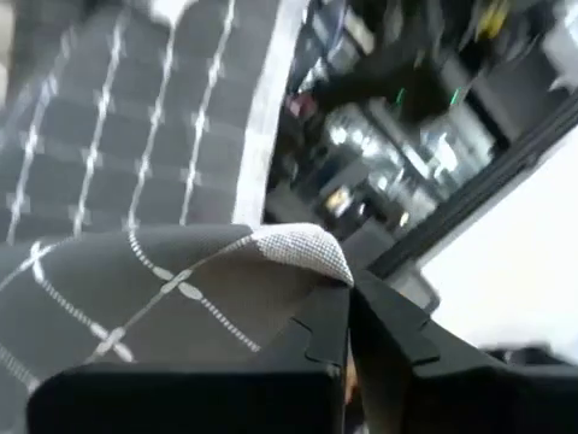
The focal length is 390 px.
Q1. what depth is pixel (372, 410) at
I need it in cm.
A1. 8.2cm

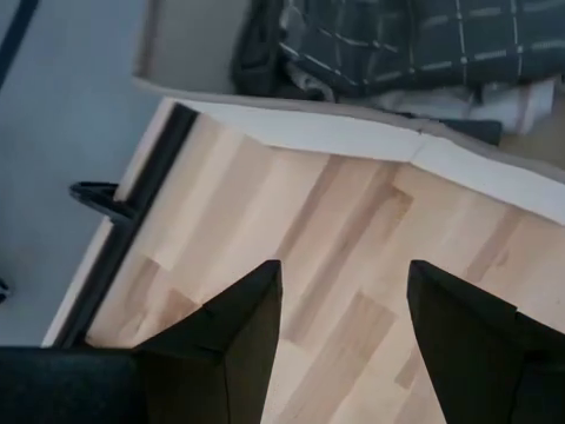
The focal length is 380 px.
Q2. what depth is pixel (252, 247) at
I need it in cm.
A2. 38.1cm

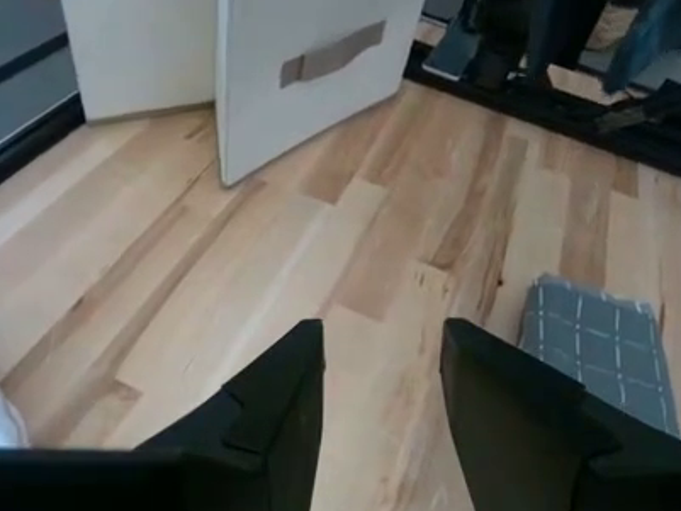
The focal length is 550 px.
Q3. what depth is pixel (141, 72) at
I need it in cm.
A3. 53.6cm

